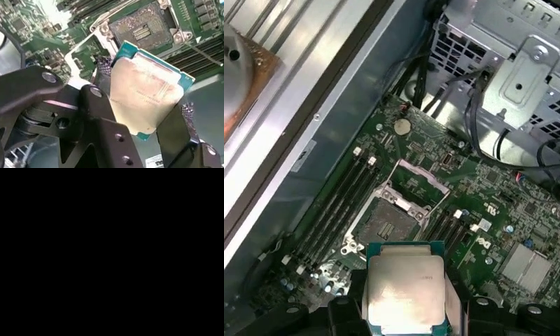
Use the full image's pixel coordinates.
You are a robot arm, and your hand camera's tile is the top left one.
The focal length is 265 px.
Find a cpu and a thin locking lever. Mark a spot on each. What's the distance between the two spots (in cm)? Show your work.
Cpu: pixel (146, 92), depth ≈ 14.5 cm
Thin locking lever: pixel (202, 51), depth ≈ 31.1 cm
Difference in the image plane ≈ 10.4 cm
Depth difference = 31.1 - 14.5 = 16.6 cm
Straight-line distance = √(difference in the image plane² + depth difference²) = √(10.4² + 16.6²) = 19.6 cm
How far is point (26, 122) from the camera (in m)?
0.099
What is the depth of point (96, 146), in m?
0.084
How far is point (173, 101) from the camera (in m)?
0.148
